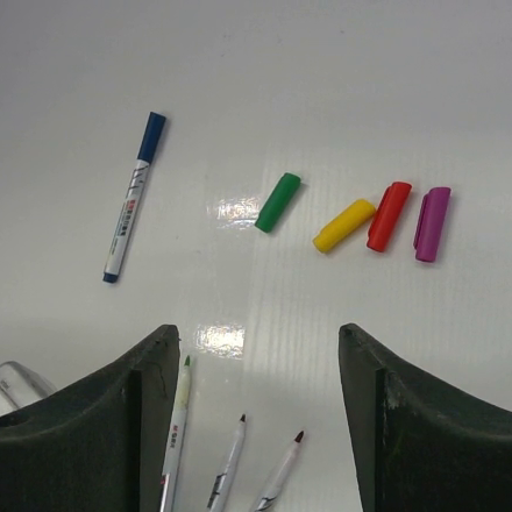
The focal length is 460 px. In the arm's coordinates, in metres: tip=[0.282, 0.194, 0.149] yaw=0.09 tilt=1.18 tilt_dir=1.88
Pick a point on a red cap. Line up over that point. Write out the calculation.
Red cap: pixel (397, 192)
Going straight down, the gripper lands at: (368, 358)
Error right in the image ≈ 0.025 m
Error up in the image ≈ 0.093 m
Image right, in the arm's axes = (cos(yaw), sin(yaw)) = (cos(0.09), sin(0.09)) = (0.996, 0.090)
Image up, in the arm's axes = (-sin(yaw), cos(yaw)) = (-0.090, 0.996)
Move = error right × image right + error up × image up = 0.025 × (0.996, 0.090) + 0.093 × (-0.090, 0.996) = (0.017, 0.095) m
New position = tip + move = (0.282, 0.194) + (0.017, 0.095) = (0.299, 0.289) m
Length of the move = √(0.017² + 0.095²) = 0.097 m
Lined up before moving (within 0.02 m)? 0.097 ≥ 0.02, so no
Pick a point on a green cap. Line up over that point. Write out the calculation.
Green cap: pixel (289, 185)
Going straight down, the gripper lands at: (368, 358)
Error right in the image ≈ -0.042 m
Error up in the image ≈ 0.112 m
Image right, in the arm's axes = (cos(yaw), sin(yaw)) = (cos(0.09), sin(0.09)) = (0.996, 0.090)
Image up, in the arm's axes = (-sin(yaw), cos(yaw)) = (-0.090, 0.996)
Move = error right × image right + error up × image up = -0.042 × (0.996, 0.090) + 0.112 × (-0.090, 0.996) = (-0.052, 0.108) m
New position = tip + move = (0.282, 0.194) + (-0.052, 0.108) = (0.230, 0.302) m
Length of the move = √((-0.052)² + 0.108²) = 0.120 m
Lined up before moving (within 0.02 m)? 0.120 ≥ 0.02, so no
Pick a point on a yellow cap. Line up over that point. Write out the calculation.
Yellow cap: pixel (361, 210)
Going straight down, the gripper lands at: (368, 358)
Error right in the image ≈ 0.004 m
Error up in the image ≈ 0.087 m
Image right, in the arm's axes = (cos(yaw), sin(yaw)) = (cos(0.09), sin(0.09)) = (0.996, 0.090)
Image up, in the arm's axes = (-sin(yaw), cos(yaw)) = (-0.090, 0.996)
Move = error right × image right + error up × image up = 0.004 × (0.996, 0.090) + 0.087 × (-0.090, 0.996) = (-0.004, 0.087) m
New position = tip + move = (0.282, 0.194) + (-0.004, 0.087) = (0.278, 0.281) m
Length of the move = √((-0.004)² + 0.087²) = 0.087 m
Lined up before moving (within 0.02 m)? 0.087 ≥ 0.02, so no
